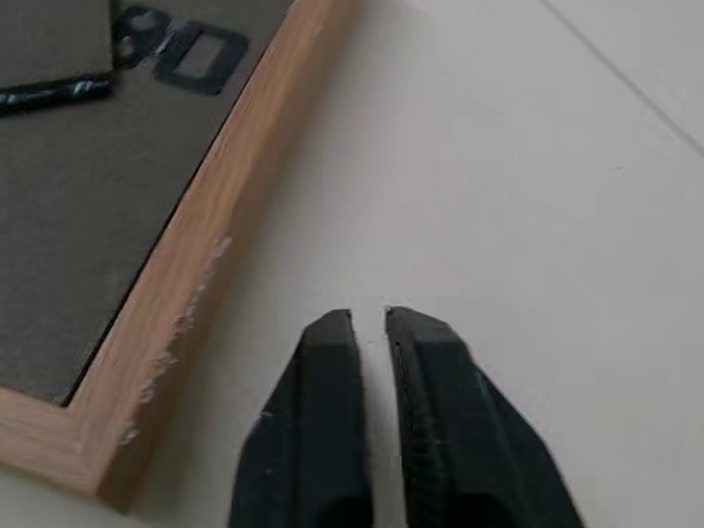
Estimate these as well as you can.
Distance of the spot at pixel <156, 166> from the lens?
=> 102 millimeters or so.
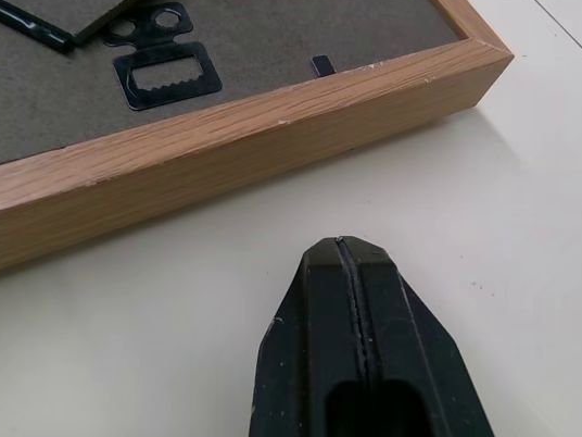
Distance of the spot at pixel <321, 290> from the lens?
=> 69 millimeters or so.
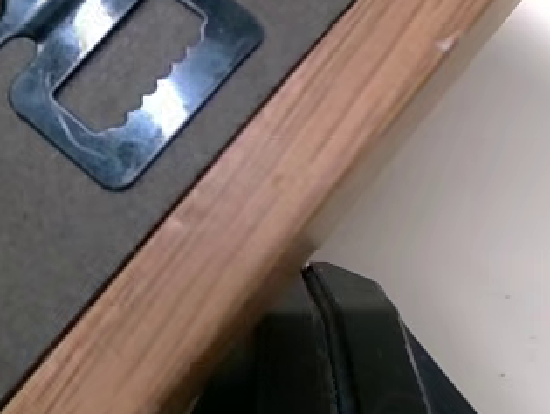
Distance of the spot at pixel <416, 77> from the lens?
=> 67 millimeters or so.
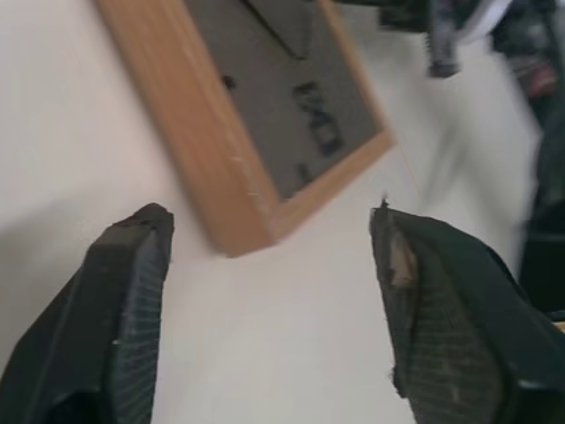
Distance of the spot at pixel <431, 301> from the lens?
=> 79 millimeters or so.
